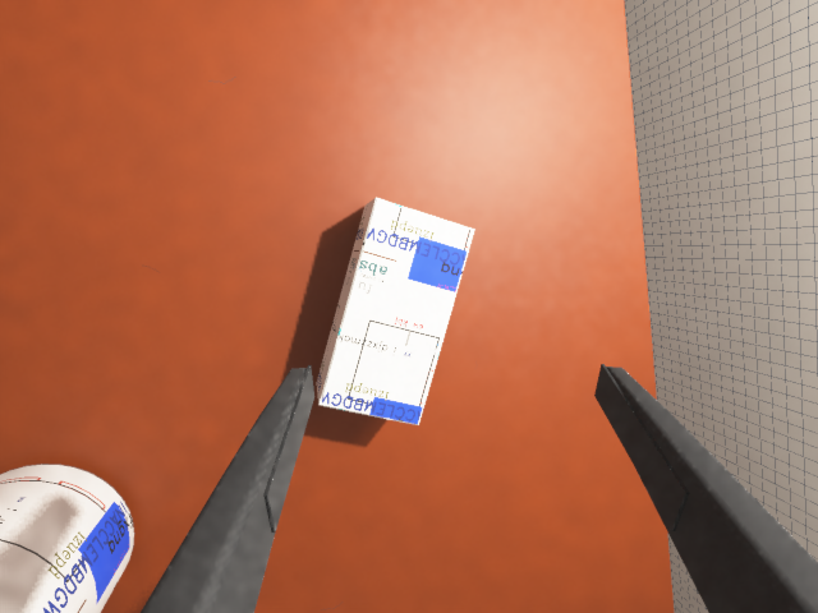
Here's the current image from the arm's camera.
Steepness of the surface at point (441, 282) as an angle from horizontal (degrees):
0
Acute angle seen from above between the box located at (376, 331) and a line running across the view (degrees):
74
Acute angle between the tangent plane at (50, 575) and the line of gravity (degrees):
0
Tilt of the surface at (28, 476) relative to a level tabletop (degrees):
90
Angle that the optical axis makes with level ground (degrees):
76
